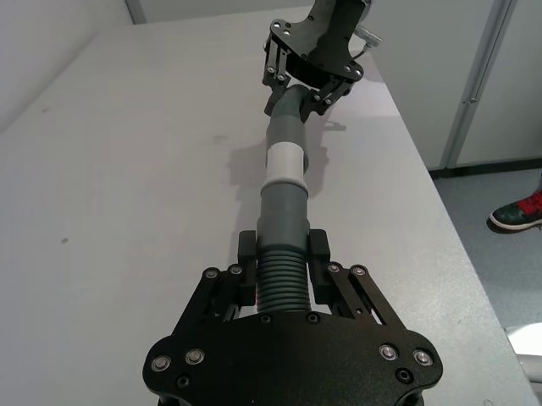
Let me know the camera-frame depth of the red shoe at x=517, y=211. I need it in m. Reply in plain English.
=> The depth of the red shoe at x=517, y=211 is 1.07 meters.
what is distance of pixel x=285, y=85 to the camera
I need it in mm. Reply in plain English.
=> The distance from the camera to pixel x=285, y=85 is 271 millimeters.
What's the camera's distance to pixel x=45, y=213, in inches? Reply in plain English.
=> The distance from the camera to pixel x=45, y=213 is 12 inches.
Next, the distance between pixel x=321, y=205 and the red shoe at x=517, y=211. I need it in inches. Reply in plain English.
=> The segment joining pixel x=321, y=205 and the red shoe at x=517, y=211 has a length of 43 inches.
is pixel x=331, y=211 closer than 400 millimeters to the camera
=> yes
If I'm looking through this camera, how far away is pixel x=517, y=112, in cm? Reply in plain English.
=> Pixel x=517, y=112 has a depth from the camera of 107 centimeters.
